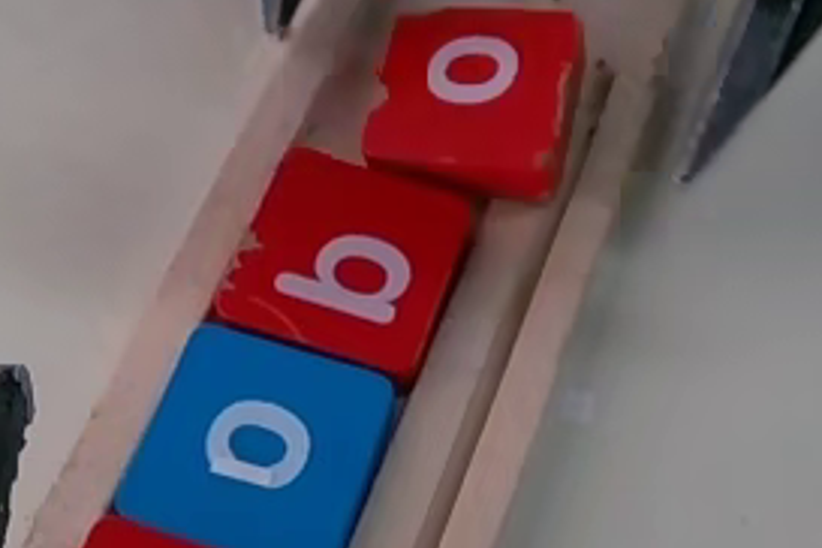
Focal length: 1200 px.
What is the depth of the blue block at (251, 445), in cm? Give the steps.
Real span ~ 3.1 cm
Edges: (159, 409), (367, 491)
Span in pixels = sqrt((367 - 159)**2 + (491 - 409)**2) = 224 px
Depth = focal length * real span / span in pixels = 1200 * 3.1 / 224 = 16.6 cm
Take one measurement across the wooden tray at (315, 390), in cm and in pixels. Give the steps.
Real span ~ 5.9 cm
Edges: (138, 326), (520, 465)
Span in pixels = sqrt((520 - 138)**2 + (465 - 326)**2) = 407 px
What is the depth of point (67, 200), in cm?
19.2
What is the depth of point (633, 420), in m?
0.172
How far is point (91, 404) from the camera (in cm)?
17.5
